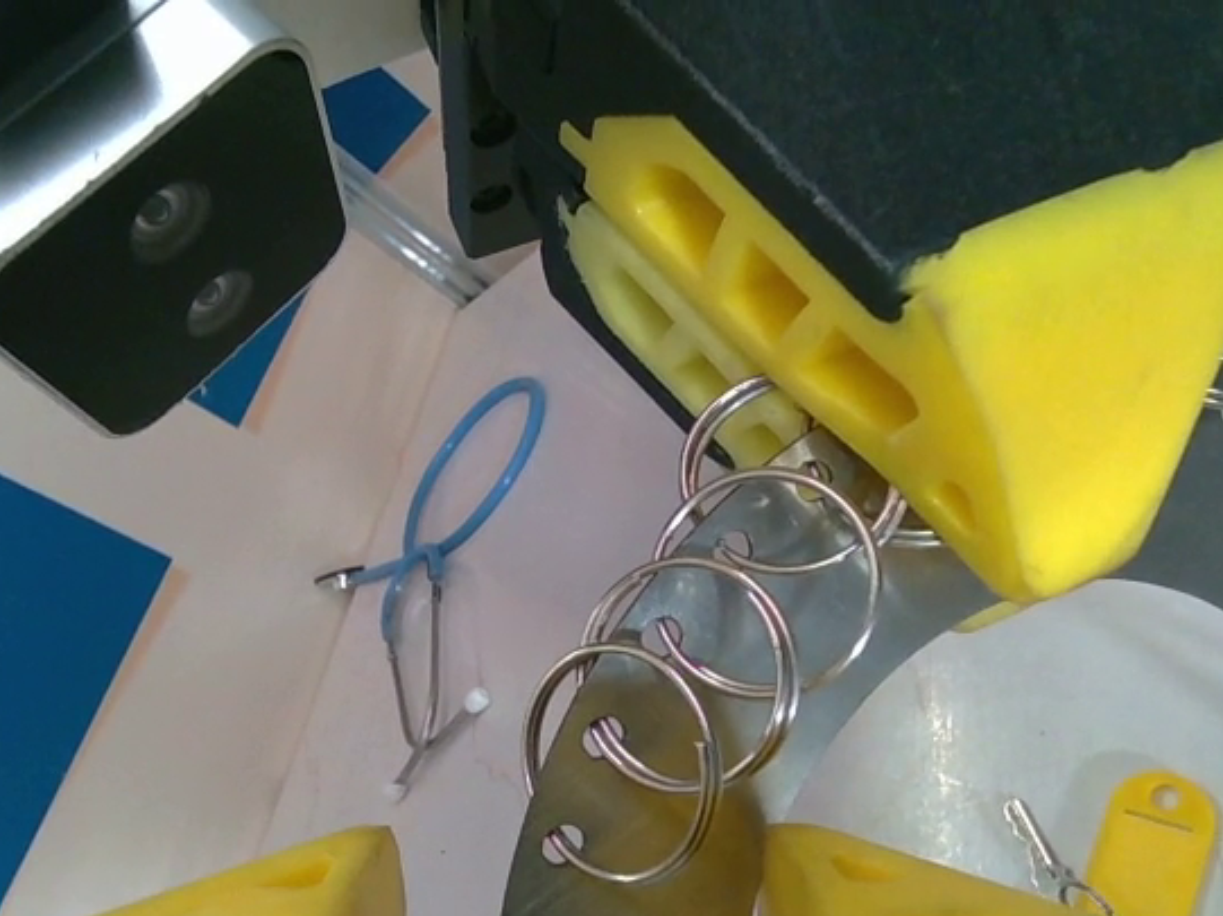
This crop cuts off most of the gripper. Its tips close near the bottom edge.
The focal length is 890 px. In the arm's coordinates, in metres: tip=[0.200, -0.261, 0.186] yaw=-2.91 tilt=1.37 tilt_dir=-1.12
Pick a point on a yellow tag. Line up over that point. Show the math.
Yellow tag: at (1154, 858)
Going straight down, the gripper lands at: (579, 872)
Error right in the picture ≈ 0.012 m
Error up in the picture ≈ 0.055 m
Picture right, in the arm's axes = (cos(yaw), sin(yaw)) = (cos(-2.91), sin(-2.91)) = (-0.973, -0.230)
Picture up, in the arm's axes = (-sin(yaw), cos(yaw)) = (0.230, -0.973)
Move = error right · picture right + error up · picture up = 0.012 · (-0.973, -0.230) + 0.055 · (0.230, -0.973) = (0.001, -0.056) m
Goal = tip + move = (0.200, -0.261) + (0.001, -0.056) = (0.201, -0.317) m
Distance to move = √(0.001² + (-0.056)²) = 0.056 m
Lined up before moving (within 0.02 m)? 0.056 ≥ 0.02, so no
